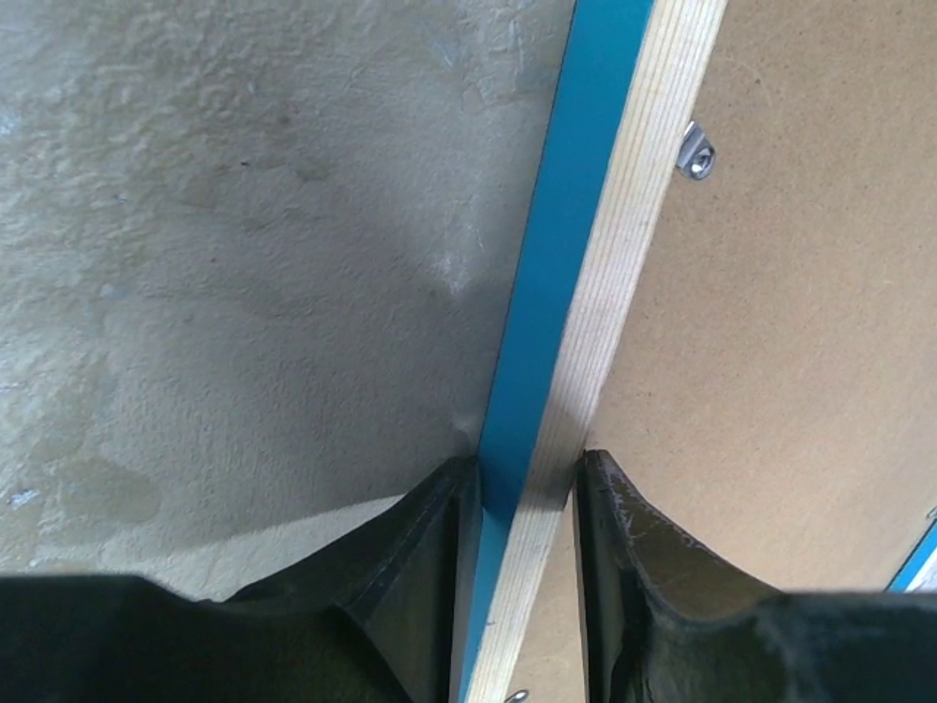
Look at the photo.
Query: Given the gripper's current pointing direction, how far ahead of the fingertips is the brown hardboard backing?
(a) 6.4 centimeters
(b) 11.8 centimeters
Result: a
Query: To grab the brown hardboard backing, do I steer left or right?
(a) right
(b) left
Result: a
